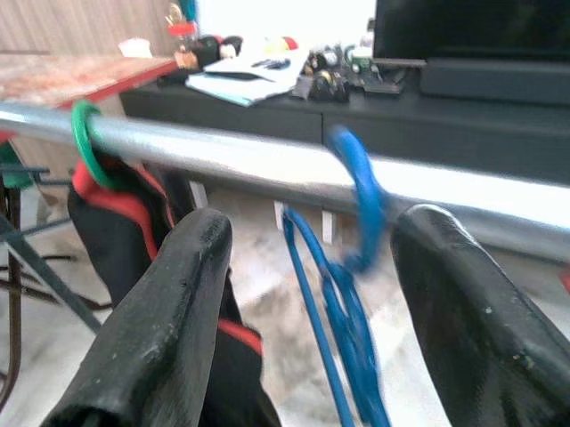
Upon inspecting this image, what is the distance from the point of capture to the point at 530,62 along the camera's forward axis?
85.8cm

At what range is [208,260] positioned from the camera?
0.247 ft

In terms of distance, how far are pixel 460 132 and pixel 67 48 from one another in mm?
1128

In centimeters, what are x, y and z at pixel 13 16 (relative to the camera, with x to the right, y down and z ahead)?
(-81.2, -60.0, 105.5)

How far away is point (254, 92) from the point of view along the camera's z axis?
0.969m

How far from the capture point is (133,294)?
0.213 feet

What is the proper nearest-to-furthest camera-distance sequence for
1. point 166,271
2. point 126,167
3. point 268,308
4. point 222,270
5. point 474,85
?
point 166,271 → point 222,270 → point 126,167 → point 474,85 → point 268,308

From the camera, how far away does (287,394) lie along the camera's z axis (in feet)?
2.838

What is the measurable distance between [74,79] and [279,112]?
1.642ft

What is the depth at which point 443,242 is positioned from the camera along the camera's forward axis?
0.077 metres

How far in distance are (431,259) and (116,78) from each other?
0.890 meters

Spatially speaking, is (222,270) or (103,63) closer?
(222,270)

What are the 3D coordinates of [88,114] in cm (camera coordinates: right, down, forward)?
(-10.4, -5.4, 18.7)

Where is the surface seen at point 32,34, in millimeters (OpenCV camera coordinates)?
(-763, -551, 1060)

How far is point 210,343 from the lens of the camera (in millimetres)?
78

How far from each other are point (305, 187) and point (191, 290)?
8.2 centimetres

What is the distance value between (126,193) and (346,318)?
0.477 feet

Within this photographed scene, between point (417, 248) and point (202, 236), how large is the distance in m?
0.051

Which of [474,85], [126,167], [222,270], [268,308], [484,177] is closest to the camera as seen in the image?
[222,270]

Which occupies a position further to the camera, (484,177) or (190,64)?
(190,64)

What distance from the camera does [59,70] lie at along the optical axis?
0.895 metres

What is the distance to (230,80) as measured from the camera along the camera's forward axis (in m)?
1.061
